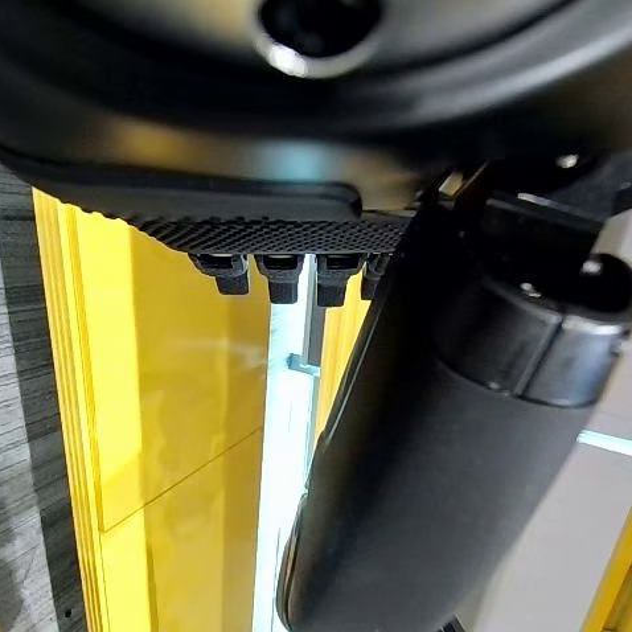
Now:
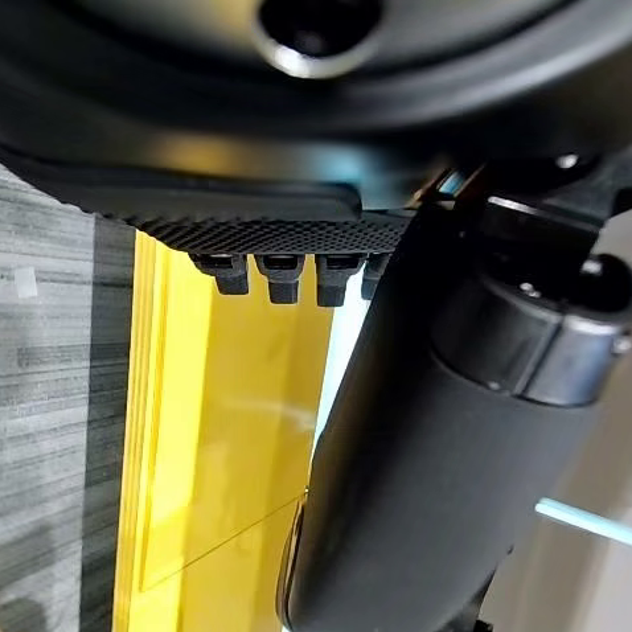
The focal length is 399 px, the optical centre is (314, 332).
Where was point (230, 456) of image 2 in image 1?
[180, 393]
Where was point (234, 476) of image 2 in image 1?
[188, 412]
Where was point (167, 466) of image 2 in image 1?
[110, 406]
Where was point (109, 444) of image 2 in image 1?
[47, 395]
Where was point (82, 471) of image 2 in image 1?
[22, 425]
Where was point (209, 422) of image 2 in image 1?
[151, 359]
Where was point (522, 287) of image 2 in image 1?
on the gripper
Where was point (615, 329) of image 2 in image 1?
on the gripper
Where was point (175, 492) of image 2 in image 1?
[123, 432]
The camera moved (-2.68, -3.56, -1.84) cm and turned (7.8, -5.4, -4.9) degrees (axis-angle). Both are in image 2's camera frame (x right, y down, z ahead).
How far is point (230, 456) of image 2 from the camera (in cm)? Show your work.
Same point in image 1: (180, 393)
Lens distortion: small
Without the rotation = (180, 393) rotated by (-7.8, 5.4, 4.9) degrees = (211, 437)
Parallax in x = 211 - 230 = -19 px
Pixels from centre = 211 - 314 = -103 px
Depth = (focal length × move right - pixels from centre × move ahead) / parallax = (399 × (-2.68) - (-103) × (-1.84)) / (-19) = (-1069.32 - 189.52) / (-19) = -1258.84 / (-19) = 66.3 cm
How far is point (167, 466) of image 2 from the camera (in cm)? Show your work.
Same point in image 1: (110, 406)
Lens distortion: small
Without the rotation = (110, 406) rotated by (-7.8, 5.4, 4.9) degrees = (142, 443)
Parallax in x = 142 - 167 = -25 px
Pixels from centre = 142 - 314 = -172 px
Depth = (focal length × move right - pixels from centre × move ahead) / parallax = (399 × (-2.68) - (-172) × (-1.84)) / (-25) = (-1069.32 - 316.48) / (-25) = -1385.8 / (-25) = 55.4 cm
